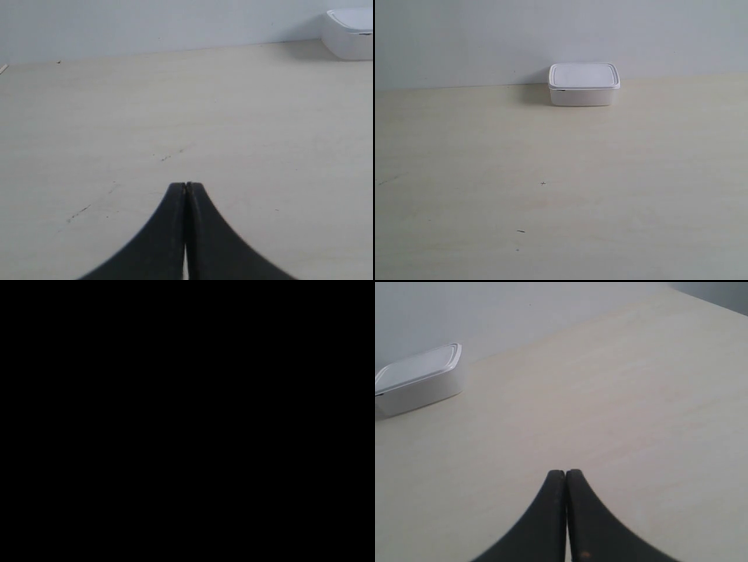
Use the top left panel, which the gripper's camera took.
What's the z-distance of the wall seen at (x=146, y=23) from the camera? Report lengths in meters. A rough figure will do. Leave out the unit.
0.63

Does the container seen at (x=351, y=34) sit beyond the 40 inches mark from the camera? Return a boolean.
false

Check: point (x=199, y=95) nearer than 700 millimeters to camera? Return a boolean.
true

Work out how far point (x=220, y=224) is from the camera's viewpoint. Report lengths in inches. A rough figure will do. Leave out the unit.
3

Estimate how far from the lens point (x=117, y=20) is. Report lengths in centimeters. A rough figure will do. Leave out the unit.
62

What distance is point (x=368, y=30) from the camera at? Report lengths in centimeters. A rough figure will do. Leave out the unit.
53

